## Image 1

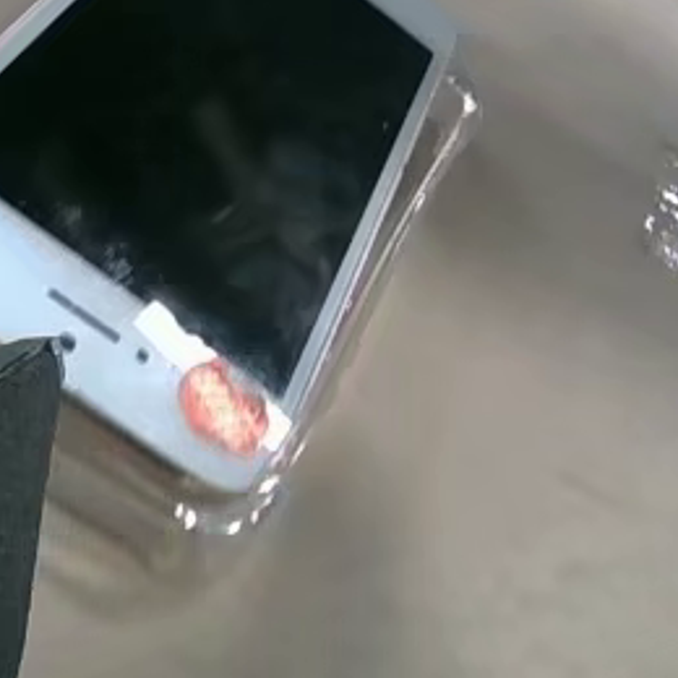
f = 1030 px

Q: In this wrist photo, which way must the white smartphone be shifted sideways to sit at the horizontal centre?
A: Right.
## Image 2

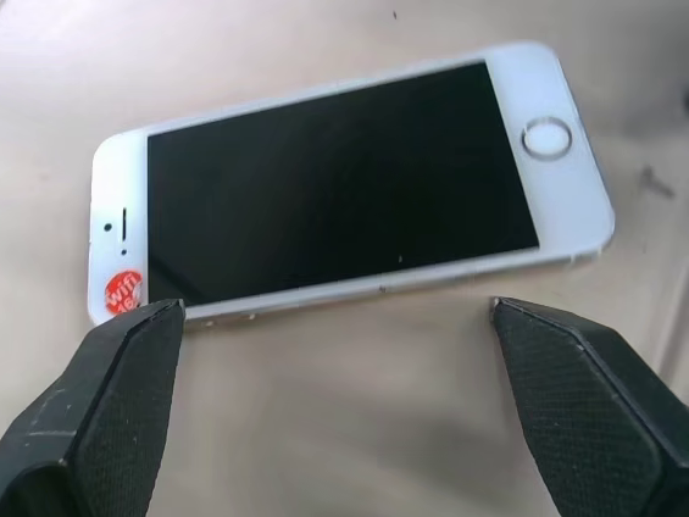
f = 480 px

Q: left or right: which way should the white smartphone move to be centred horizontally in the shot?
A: Left.
